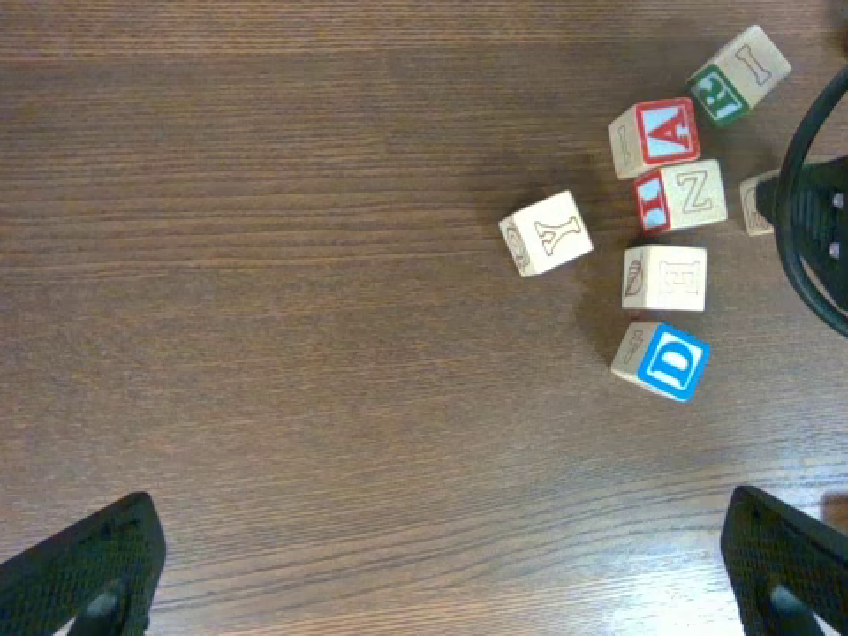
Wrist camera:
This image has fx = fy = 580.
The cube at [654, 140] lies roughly 23.5 centimetres from the fingertips.
